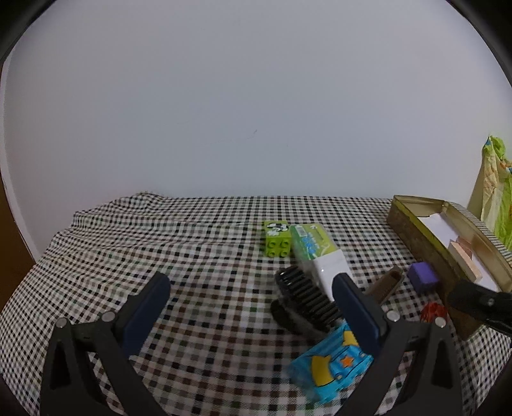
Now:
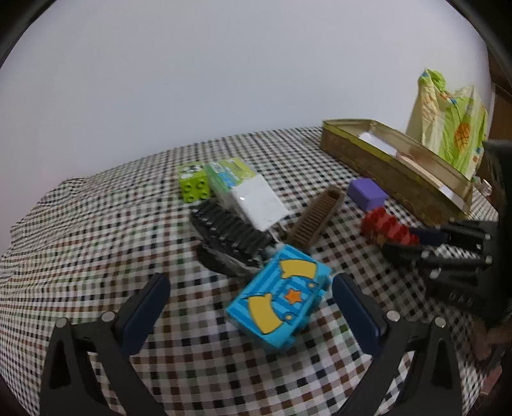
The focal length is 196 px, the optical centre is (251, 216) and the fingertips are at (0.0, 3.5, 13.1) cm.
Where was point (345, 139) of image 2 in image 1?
[406, 216]
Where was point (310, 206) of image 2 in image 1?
[375, 283]
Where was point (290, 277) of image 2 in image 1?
[348, 345]
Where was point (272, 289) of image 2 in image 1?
[332, 352]
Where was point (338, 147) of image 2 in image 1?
[400, 224]
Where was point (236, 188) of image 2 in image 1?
[318, 258]
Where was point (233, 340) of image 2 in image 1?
[282, 386]
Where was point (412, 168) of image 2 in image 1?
[457, 255]
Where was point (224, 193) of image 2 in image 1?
[305, 258]
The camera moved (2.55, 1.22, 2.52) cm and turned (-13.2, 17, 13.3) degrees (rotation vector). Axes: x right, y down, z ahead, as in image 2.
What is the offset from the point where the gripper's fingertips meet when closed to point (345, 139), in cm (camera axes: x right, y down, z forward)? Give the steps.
Same point in image 1: (406, 216)
Lens distortion: too large to triangulate
Depth ~ 25.9 cm
Right of the camera ~ 14.5 cm
Down from the camera ~ -11.9 cm
Offset = (right, down, depth) - fingertips = (14.5, -11.9, 25.9) - (0.0, 3.5, 13.1) = (14.5, -15.4, 12.8) cm
If I closed now, would that point be between the fingertips? no
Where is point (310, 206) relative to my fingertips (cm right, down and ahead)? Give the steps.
Same point in image 1: (375, 283)
Lens distortion: too large to triangulate
Depth ~ 19.0 cm
Right of the camera ~ 6.0 cm
Down from the camera ~ -1.1 cm
Offset = (right, down, depth) - fingertips = (6.0, -1.1, 19.0) - (0.0, 3.5, 13.1) = (6.0, -4.6, 5.9) cm
If I closed now, would that point be between the fingertips? no
